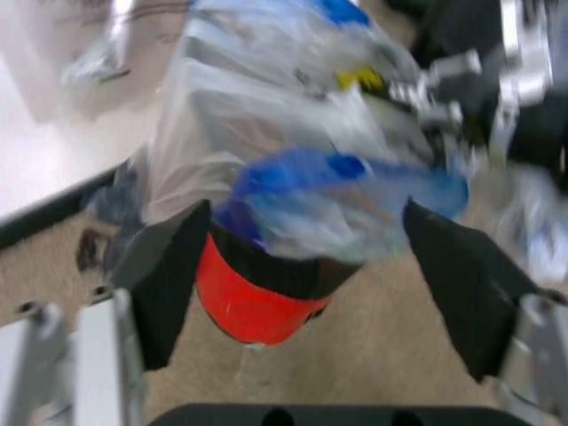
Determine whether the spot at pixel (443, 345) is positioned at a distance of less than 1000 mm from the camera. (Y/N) Y.
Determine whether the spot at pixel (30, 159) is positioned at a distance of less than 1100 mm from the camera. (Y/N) Y.
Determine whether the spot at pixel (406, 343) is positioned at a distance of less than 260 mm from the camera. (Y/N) N.
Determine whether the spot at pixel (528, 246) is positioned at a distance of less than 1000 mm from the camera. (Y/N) Y.
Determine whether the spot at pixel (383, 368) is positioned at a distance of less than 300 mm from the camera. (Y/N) N.
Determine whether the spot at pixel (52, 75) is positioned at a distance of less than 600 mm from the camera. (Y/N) Y.
